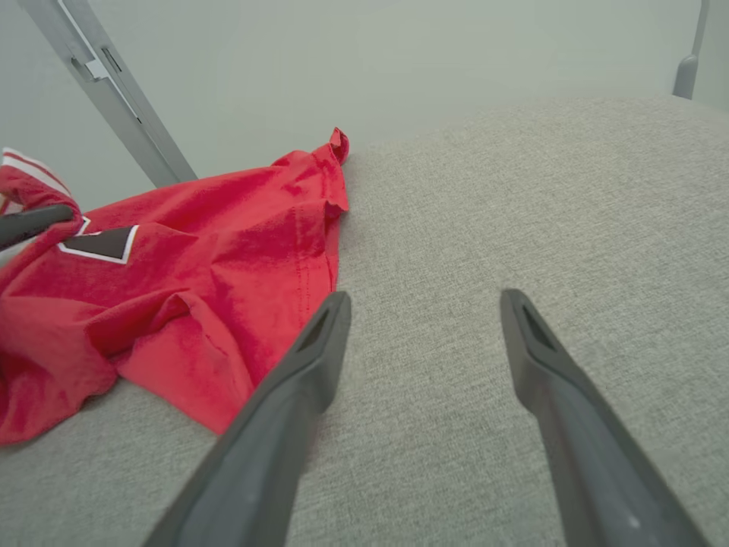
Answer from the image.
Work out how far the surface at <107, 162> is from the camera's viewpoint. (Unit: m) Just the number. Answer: 0.661
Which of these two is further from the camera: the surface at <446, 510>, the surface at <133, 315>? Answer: surface at <133, 315>
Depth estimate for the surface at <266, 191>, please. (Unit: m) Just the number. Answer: 0.330
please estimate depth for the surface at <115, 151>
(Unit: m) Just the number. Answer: 0.652
